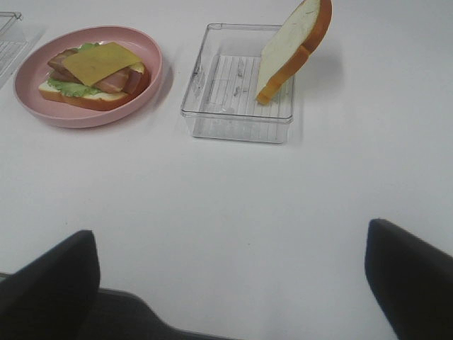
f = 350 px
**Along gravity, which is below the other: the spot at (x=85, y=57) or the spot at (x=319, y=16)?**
The spot at (x=85, y=57)

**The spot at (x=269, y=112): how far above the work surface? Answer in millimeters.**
0 mm

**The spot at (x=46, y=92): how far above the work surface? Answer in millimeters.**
21 mm

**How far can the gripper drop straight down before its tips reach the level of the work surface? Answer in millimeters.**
222 mm

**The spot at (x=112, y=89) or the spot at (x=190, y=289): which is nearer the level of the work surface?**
The spot at (x=190, y=289)

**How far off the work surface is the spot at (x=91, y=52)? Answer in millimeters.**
36 mm

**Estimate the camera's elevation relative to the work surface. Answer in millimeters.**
336 mm

